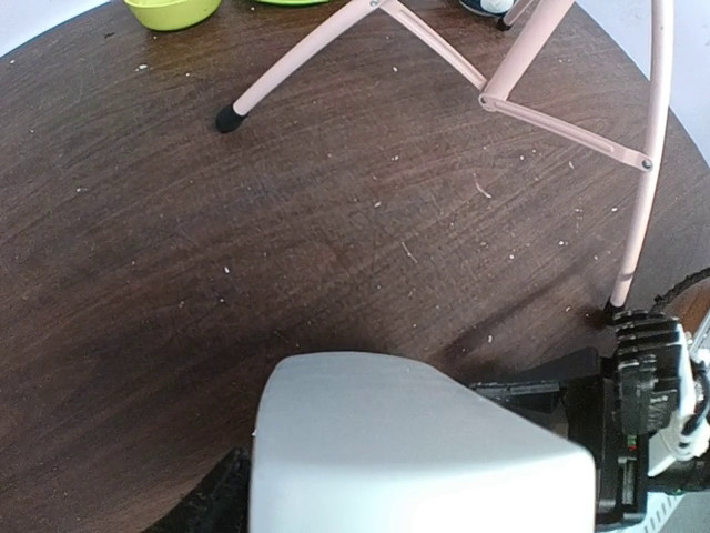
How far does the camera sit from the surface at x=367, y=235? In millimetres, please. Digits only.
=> 271
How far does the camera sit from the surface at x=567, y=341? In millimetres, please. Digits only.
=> 279
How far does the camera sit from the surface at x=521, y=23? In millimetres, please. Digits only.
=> 416
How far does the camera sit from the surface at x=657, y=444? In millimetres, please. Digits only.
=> 140
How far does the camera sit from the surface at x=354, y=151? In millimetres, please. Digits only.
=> 291
